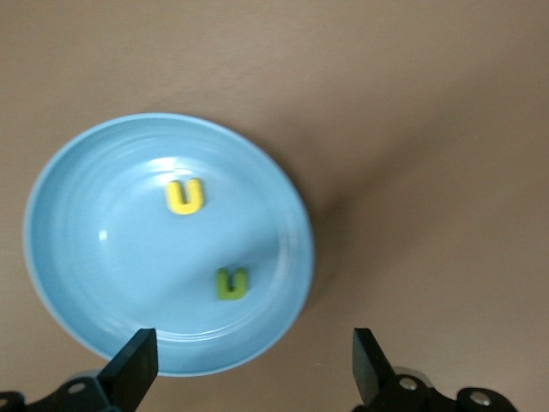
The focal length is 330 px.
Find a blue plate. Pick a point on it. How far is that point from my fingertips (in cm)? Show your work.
Where the fingertips would meet: at (256, 335), depth ≈ 16.4 cm
Blue plate: at (69, 172), depth ≈ 22.1 cm
Ahead = object depth - fingertip depth = 22.1 - 16.4 = 5.7 cm
Right of the fingertips ≈ -12.9 cm
Down from the fingertips ≈ -8.8 cm
Distance = √(ahead² + right² + down²) = √(5.7² + (-12.9)² + (-8.8)²) = 16.6 cm
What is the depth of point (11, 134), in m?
0.23
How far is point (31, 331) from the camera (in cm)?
27.4
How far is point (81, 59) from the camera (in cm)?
21.7
